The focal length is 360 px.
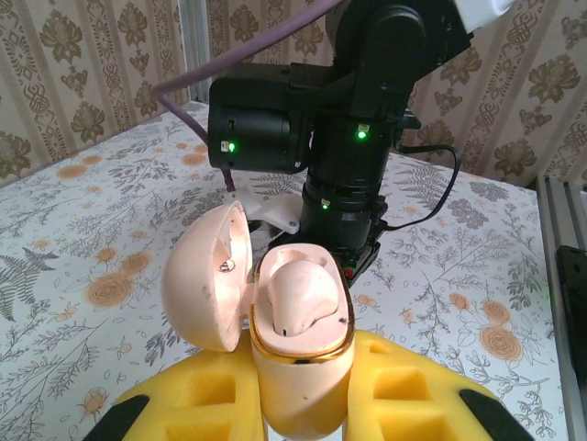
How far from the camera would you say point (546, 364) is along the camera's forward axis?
1.103 ft

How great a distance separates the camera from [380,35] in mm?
182

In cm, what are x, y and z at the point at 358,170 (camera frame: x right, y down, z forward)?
(4.2, -3.5, 24.5)

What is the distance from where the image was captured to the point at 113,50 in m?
0.627

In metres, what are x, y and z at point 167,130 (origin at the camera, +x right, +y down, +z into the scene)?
(-0.244, -0.170, 0.672)

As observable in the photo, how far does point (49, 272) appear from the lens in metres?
0.383

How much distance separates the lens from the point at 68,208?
47.2 centimetres

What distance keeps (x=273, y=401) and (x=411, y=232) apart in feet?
1.441

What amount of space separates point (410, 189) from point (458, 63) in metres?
0.234

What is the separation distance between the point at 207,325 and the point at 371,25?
0.175 meters

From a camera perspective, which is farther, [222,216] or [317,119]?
[317,119]

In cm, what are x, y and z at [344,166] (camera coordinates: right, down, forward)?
(3.3, -3.7, 24.5)

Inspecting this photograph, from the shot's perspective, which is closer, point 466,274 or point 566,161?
point 466,274

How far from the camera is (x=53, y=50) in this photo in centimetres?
54.0

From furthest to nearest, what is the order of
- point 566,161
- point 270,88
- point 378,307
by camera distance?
point 566,161
point 378,307
point 270,88

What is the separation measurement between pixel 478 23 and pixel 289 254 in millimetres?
178

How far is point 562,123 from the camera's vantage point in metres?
0.575

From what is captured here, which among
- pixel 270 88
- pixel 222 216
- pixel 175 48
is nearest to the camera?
pixel 222 216

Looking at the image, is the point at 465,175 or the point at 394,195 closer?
the point at 394,195

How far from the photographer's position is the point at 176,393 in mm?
63

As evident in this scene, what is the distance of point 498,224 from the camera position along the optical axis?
0.508 m

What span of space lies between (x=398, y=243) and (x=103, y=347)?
34.7cm

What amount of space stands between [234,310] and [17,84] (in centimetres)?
62.1
